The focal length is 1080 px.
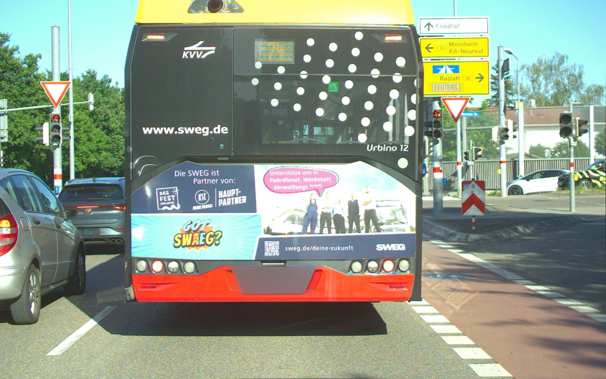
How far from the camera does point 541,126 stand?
214 ft

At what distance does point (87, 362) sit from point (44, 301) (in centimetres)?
256

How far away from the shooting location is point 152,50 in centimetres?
907

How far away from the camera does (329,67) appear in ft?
29.5

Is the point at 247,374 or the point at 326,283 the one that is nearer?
the point at 247,374

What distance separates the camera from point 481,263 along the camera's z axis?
17.8 m

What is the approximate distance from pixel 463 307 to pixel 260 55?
4.53 m

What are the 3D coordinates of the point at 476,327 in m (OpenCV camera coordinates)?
(1.73, 1.38, 10.63)

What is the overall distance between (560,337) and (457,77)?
2113cm

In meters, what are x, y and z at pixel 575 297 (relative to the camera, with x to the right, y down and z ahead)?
(3.37, 1.36, 13.25)

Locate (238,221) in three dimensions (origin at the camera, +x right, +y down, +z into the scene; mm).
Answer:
(-520, 300, 9031)

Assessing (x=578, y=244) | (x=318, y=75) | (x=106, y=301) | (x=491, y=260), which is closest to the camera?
(x=318, y=75)

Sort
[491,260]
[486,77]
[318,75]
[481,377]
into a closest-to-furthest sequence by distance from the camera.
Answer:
[481,377] < [318,75] < [491,260] < [486,77]

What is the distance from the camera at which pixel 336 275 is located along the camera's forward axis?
9062 mm

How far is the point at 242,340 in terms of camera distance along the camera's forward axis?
380 inches

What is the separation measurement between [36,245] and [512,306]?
531 cm

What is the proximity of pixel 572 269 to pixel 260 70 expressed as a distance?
31.1 ft

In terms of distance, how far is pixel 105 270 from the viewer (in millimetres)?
16871

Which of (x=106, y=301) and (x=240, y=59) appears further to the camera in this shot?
(x=106, y=301)

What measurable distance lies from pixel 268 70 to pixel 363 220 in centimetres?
147

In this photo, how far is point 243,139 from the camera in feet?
29.7

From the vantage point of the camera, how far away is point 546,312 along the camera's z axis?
38.4 feet

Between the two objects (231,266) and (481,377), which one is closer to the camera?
(481,377)
